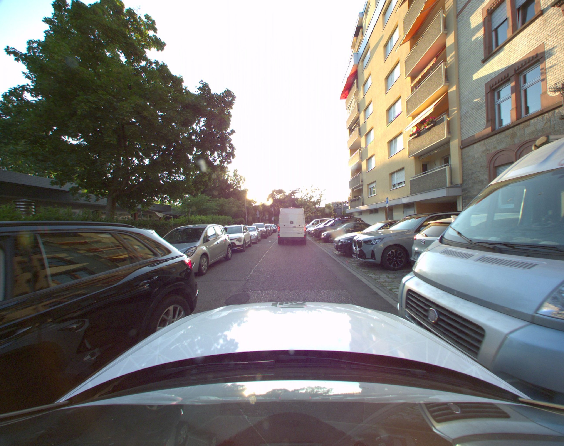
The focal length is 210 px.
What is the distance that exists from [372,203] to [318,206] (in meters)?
42.7

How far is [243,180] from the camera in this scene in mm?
66091

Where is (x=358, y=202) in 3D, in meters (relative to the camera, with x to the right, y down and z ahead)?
(8.84, -2.28, 25.83)

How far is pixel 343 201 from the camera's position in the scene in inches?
2713

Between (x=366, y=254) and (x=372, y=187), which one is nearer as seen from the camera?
(x=366, y=254)

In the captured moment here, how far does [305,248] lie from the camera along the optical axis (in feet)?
45.2

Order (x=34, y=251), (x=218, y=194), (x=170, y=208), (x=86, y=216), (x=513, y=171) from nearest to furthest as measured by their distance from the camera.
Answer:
(x=34, y=251) → (x=513, y=171) → (x=86, y=216) → (x=170, y=208) → (x=218, y=194)

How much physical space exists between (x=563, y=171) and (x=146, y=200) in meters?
15.6

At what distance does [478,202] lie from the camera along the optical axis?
2.68 meters

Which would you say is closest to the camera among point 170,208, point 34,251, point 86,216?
point 34,251

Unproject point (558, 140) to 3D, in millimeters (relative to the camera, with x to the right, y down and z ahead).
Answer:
(2992, -880, 2313)

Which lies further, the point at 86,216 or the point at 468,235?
the point at 86,216

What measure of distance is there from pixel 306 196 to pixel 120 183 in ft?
172

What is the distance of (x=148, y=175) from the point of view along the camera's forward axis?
9780mm

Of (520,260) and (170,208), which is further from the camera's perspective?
(170,208)

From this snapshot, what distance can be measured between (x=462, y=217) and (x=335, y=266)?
197 inches

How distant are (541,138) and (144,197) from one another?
15.5 metres

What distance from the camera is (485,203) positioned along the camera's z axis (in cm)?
253

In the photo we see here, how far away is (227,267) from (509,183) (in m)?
7.20

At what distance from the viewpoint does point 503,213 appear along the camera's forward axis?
2.17m

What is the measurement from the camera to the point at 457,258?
205cm

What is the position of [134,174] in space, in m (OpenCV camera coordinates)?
(-7.14, -2.21, 9.92)

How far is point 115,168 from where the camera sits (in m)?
7.87
